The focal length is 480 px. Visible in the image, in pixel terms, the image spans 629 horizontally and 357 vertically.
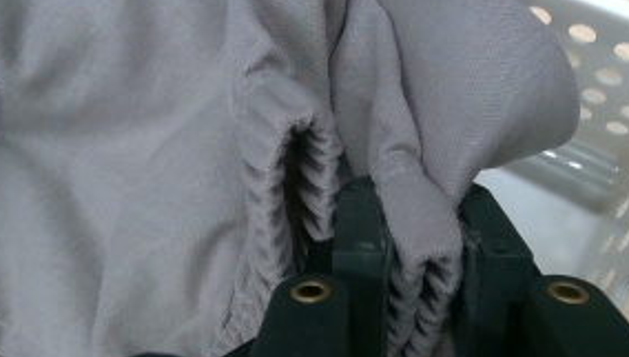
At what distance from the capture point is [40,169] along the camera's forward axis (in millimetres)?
173

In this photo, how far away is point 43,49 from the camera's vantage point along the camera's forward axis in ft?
0.53

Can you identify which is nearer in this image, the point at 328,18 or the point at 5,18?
the point at 328,18

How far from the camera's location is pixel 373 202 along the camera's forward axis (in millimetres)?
89

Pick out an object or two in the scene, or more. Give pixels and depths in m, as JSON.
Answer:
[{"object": "garment", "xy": [120, 118], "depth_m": 0.168}]

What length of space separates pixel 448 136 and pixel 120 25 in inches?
4.39

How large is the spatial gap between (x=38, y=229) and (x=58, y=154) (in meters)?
0.03

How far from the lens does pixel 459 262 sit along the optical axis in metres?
0.08

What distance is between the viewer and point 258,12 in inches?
4.38

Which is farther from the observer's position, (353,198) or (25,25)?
(25,25)

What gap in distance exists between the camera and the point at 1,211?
6.84 inches

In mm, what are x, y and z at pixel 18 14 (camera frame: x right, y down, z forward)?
(-90, -50, 158)

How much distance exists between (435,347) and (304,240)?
0.111 feet

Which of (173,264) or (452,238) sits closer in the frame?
(452,238)

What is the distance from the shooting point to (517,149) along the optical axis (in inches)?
3.70

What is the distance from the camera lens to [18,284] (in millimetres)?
172

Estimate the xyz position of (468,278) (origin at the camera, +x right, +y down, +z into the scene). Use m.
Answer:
(0.026, 0.017, 0.079)

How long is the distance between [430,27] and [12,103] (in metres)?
0.14
